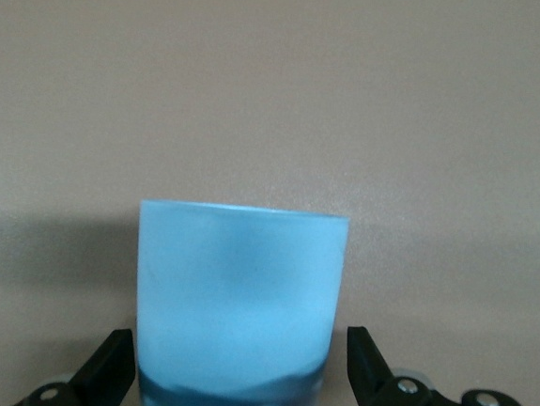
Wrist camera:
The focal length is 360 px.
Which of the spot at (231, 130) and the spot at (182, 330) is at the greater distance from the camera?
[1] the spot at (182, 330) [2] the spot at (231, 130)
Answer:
[2] the spot at (231, 130)
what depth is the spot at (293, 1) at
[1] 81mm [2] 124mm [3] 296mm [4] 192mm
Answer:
[4] 192mm
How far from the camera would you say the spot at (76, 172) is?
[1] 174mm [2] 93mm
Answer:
[1] 174mm
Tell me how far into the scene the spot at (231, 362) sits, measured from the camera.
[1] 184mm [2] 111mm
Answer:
[2] 111mm
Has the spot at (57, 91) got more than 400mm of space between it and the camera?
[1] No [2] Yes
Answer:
[1] No
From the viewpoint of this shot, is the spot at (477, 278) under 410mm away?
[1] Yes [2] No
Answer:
[1] Yes
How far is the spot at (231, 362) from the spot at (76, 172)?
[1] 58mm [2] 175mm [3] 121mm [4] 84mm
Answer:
[3] 121mm
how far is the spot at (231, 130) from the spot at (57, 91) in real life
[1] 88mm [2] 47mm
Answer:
[1] 88mm
